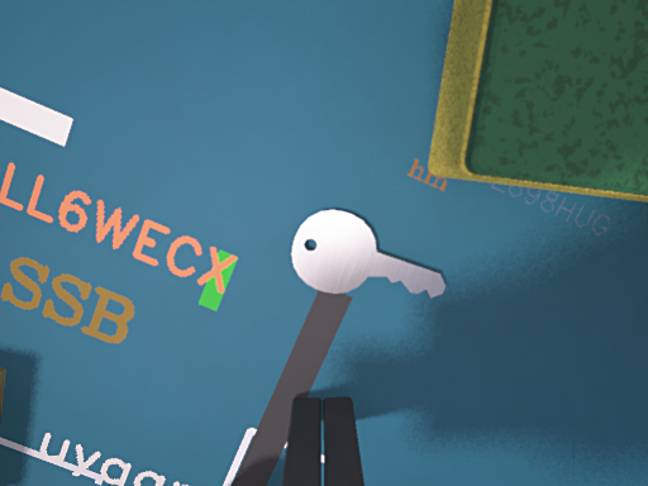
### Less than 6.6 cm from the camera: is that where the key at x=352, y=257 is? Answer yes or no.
no

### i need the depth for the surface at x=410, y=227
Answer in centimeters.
~11.9 cm

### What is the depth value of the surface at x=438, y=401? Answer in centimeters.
~12.8 cm

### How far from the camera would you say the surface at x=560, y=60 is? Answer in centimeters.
~7.6 cm

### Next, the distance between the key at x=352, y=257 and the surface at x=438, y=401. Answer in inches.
~2.2 in

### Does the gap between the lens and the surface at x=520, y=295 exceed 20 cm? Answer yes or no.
no

